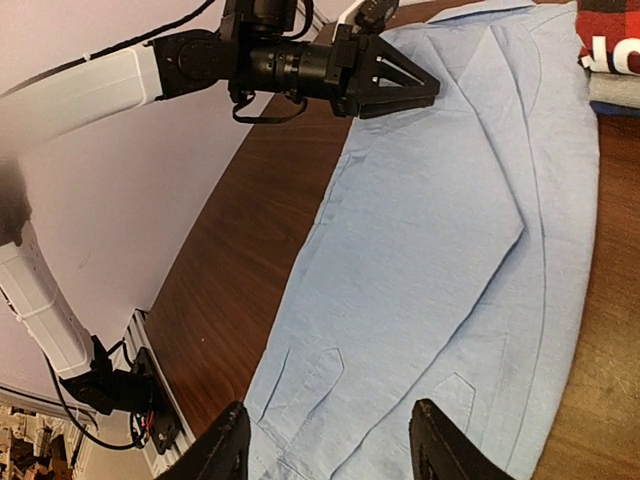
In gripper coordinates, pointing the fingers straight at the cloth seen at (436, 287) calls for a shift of 82 millimetres to the right and 45 millimetres down.
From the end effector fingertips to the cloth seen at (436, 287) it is 175 millimetres.
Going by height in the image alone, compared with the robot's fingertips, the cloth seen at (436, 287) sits higher.
